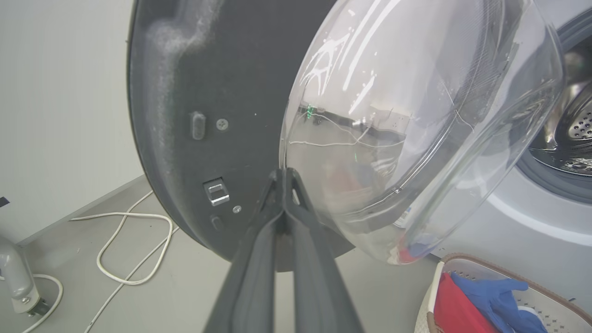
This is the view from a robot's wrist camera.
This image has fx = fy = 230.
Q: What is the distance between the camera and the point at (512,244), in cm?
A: 46.6 cm
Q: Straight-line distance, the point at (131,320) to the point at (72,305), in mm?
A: 170 mm
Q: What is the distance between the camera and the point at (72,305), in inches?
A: 20.7 in
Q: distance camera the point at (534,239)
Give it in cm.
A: 43.5 cm
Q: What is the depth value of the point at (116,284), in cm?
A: 57.4 cm
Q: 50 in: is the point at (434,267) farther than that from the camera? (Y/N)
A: N
